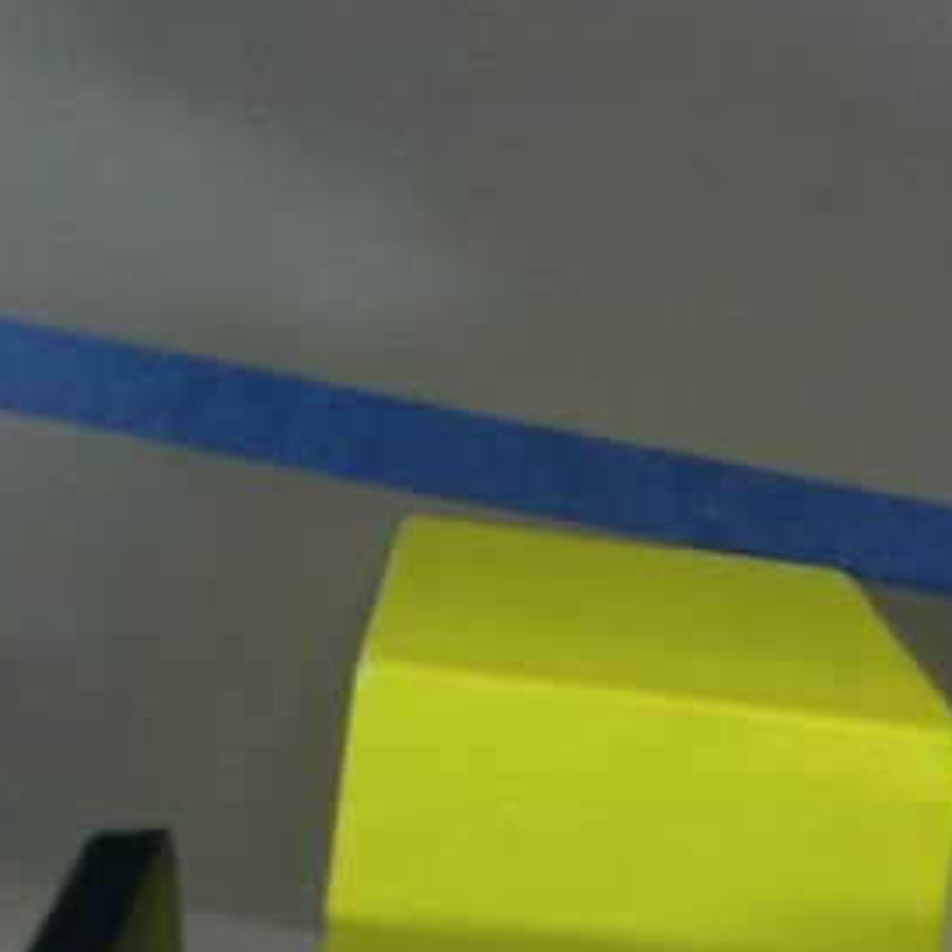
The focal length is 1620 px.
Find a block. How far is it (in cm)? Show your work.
Position in the image: (652, 792)
Edge pixels: (340, 810), (949, 878)
Span in pixels = √((949 - 340)² + (878 - 810)²) = 613 px
Actual span ≈ 4.7 cm
Depth = focal length × actual span / span in pixels = 1620 × 4.7 / 613 = 12.4 cm
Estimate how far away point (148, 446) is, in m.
0.176
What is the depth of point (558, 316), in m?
0.177
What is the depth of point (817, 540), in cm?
17.9
